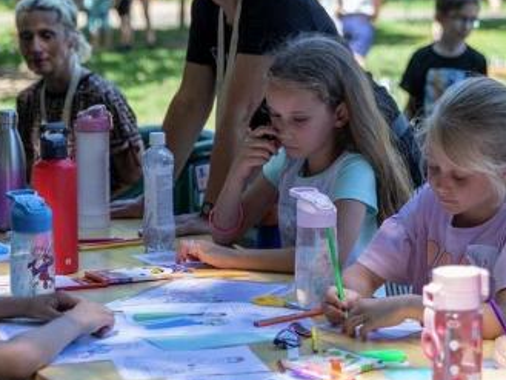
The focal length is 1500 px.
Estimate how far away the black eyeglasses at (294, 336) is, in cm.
298.8
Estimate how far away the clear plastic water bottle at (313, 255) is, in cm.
327.3
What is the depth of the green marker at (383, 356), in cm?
286.0
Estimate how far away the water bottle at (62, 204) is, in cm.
372.1
